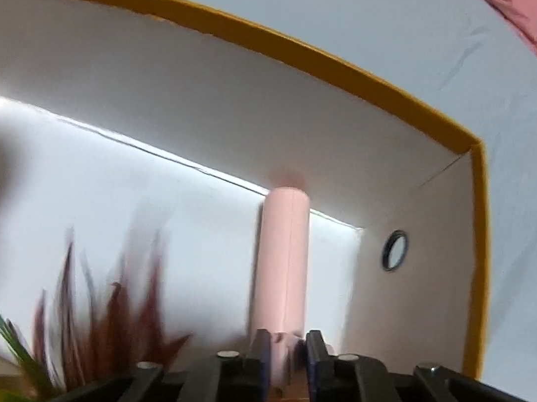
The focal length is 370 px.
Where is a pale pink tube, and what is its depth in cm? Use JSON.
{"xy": [281, 267], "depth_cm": 20.1}
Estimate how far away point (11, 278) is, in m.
0.17
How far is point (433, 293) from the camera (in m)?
0.16
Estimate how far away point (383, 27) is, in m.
0.38
